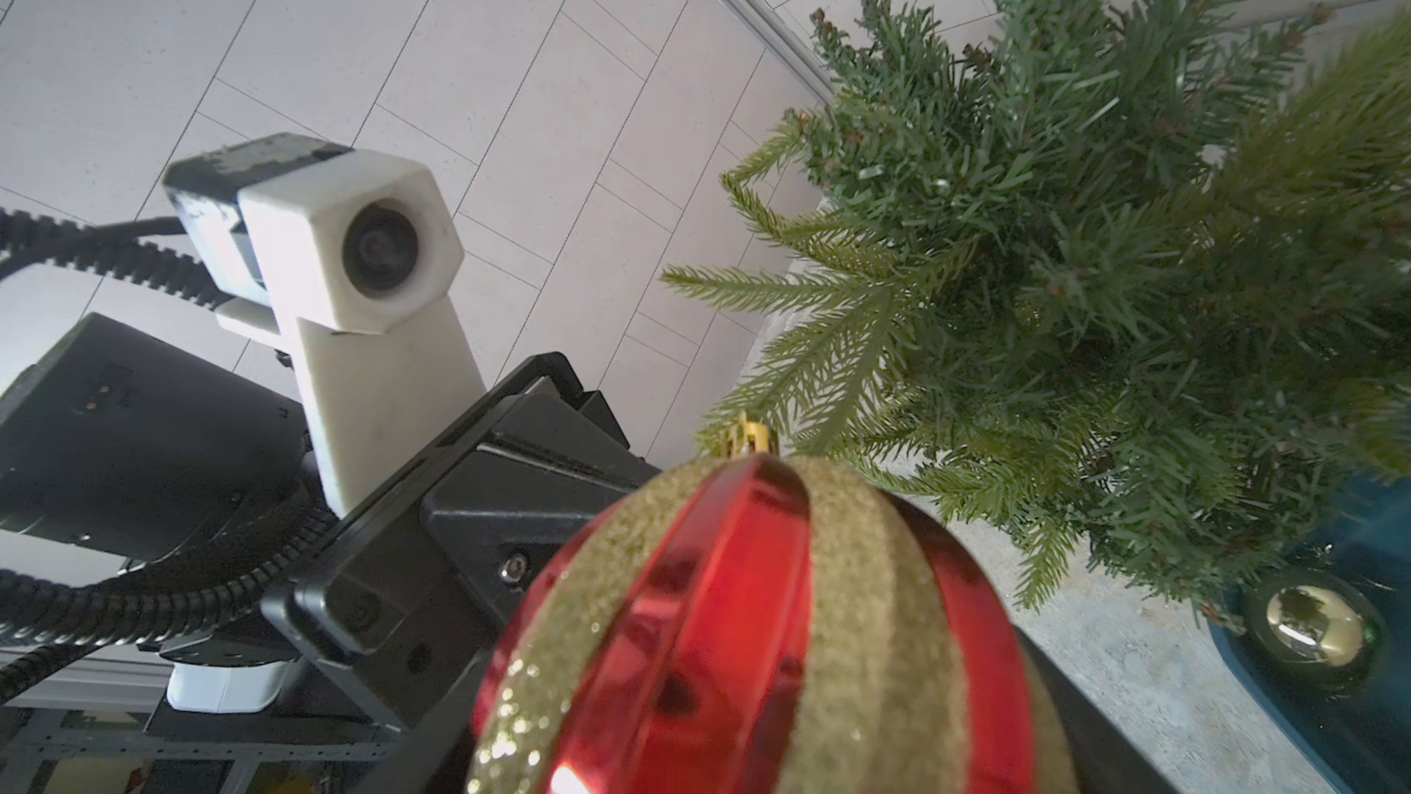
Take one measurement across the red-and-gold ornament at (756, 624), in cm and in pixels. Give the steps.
Actual span ≈ 6.0 cm
Opposite edges: (512, 624), (1009, 624)
Span in pixels = 1009 − 512 = 497 px
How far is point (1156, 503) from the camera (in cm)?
18.8
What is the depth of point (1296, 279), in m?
0.160
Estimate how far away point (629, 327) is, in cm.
81.0
